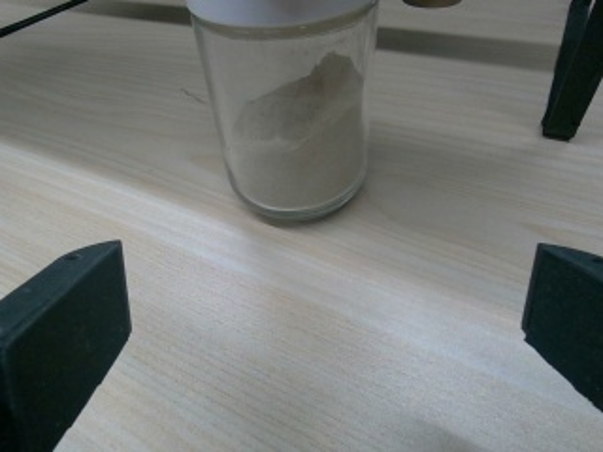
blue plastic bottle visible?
no
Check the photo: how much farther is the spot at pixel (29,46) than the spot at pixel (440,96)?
3.8 in farther.
